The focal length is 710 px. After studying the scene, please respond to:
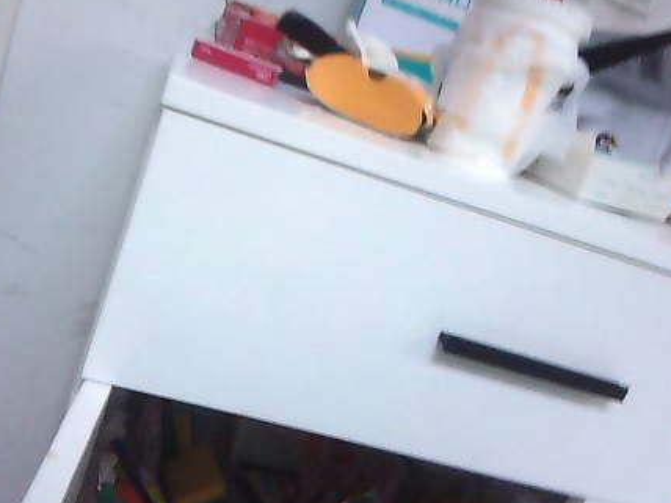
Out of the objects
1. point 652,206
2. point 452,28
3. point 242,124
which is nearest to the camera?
point 242,124

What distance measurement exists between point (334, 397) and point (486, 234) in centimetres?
15.5

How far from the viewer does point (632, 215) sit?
1.985 feet

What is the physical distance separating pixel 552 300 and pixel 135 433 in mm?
610

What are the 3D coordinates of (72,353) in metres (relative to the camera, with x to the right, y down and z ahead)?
(-0.446, 0.173, 1.199)

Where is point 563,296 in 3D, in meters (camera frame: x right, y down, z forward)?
(0.160, 0.031, 0.512)

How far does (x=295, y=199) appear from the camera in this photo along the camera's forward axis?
0.450m

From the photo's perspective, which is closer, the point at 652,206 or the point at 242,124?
the point at 242,124

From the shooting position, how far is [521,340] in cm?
51.8

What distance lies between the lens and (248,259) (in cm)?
45.8

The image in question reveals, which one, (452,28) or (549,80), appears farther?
(452,28)

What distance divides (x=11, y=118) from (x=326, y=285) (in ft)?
2.561

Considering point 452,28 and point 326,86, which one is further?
point 452,28

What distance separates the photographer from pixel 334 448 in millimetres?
1112

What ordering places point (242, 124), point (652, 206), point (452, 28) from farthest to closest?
point (452, 28), point (652, 206), point (242, 124)

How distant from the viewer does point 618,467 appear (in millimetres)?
575

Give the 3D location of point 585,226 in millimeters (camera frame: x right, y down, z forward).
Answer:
(170, -17, 496)

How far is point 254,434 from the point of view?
1104 millimetres

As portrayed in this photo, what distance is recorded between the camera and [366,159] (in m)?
0.449

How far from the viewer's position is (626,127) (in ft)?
2.707

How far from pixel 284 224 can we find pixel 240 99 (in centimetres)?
8.4

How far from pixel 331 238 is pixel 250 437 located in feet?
2.350

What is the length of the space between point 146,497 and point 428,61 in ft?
2.038
